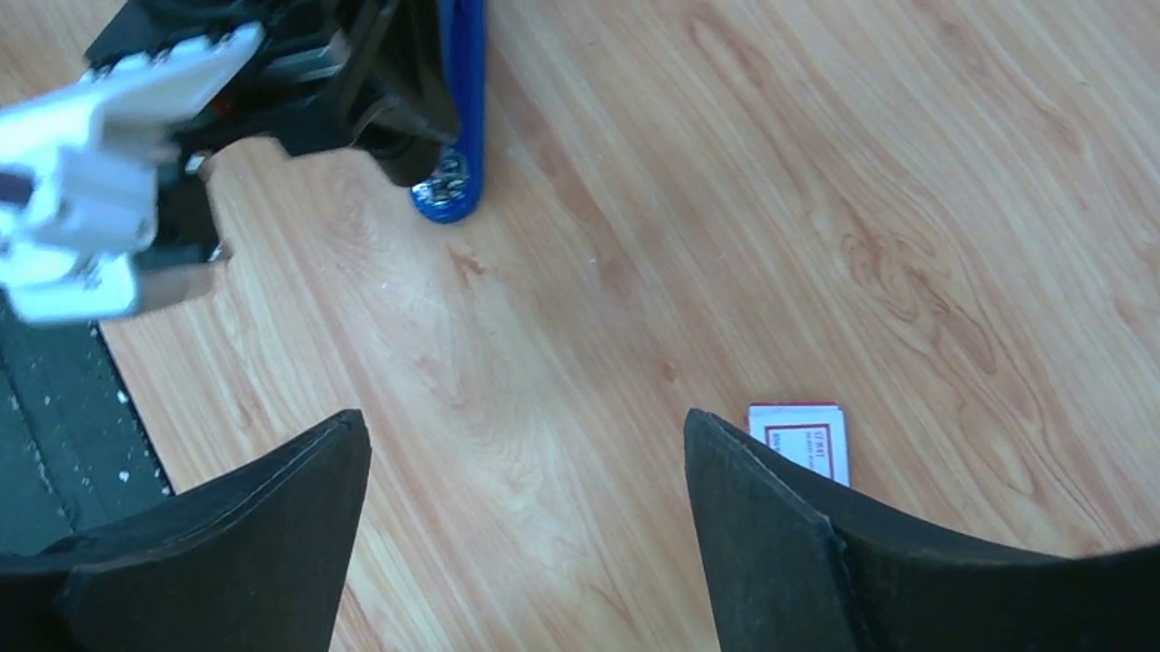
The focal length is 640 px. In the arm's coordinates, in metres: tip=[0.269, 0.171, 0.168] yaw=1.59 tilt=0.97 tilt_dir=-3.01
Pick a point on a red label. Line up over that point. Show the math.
Red label: at (802, 436)
Going straight down, the gripper lands at: (571, 418)
Error right in the image ≈ 0.100 m
Error up in the image ≈ -0.008 m
Image right, in the arm's axes = (cos(yaw), sin(yaw)) = (cos(1.59), sin(1.59)) = (-0.019, 1.000)
Image up, in the arm's axes = (-sin(yaw), cos(yaw)) = (-1.000, -0.019)
Move = error right × image right + error up × image up = 0.100 × (-0.019, 1.000) + (-0.008) × (-1.000, -0.019) = (0.006, 0.100) m
Goal = tip + move = (0.269, 0.171) + (0.006, 0.100) = (0.275, 0.271) m
Length of the move = √(0.006² + 0.100²) = 0.100 m
Lined up before the move (within 0.02 m)? 0.100 ≥ 0.02, so no
